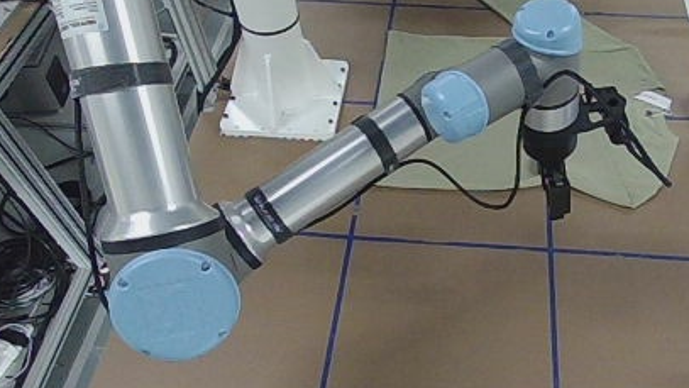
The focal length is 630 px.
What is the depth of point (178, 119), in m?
0.61
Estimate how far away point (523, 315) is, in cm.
115.2
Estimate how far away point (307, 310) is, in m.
1.16
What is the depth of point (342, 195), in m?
0.80
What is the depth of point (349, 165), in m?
0.78
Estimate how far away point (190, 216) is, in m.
0.61
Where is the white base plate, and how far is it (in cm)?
(281, 88), 138.1 cm
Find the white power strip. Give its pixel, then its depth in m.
(0, 354), 1.842 m
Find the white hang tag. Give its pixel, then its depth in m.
(647, 97), 1.484 m
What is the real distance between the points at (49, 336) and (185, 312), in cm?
163.1
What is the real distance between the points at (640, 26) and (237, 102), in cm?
105.2
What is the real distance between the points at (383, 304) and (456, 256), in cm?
17.6
